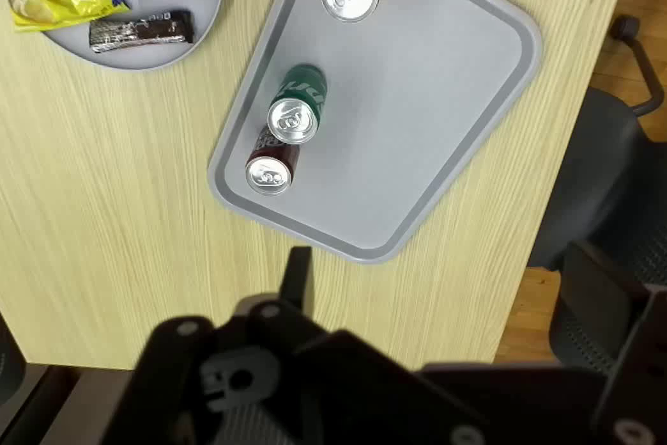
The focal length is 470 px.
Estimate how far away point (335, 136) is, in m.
0.626
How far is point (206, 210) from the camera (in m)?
0.705
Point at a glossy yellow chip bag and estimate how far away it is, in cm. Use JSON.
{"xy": [50, 6], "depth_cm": 50.5}
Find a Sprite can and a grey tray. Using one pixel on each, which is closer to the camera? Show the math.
Sprite can: at (294, 113), depth ≈ 49.3 cm
Grey tray: at (427, 66), depth ≈ 56.5 cm
Comparison: 49.3 < 56.5
Answer: Sprite can
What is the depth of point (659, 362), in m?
0.090
